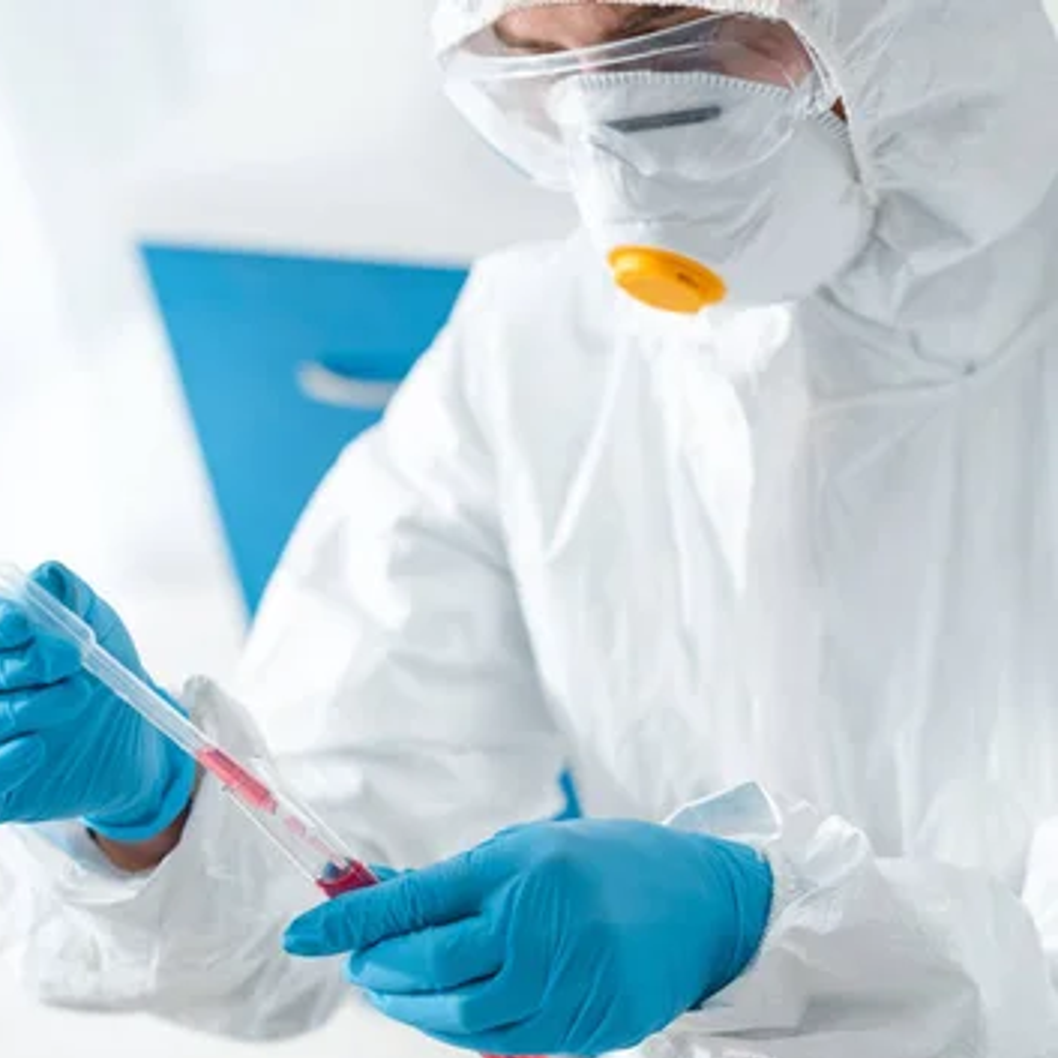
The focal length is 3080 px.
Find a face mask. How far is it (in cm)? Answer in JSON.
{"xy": [711, 187], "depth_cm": 124.0}
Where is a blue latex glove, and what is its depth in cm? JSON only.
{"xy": [555, 939], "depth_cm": 112.0}
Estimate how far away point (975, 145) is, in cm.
121.1
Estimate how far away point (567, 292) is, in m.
1.416
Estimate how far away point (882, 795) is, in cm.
133.7
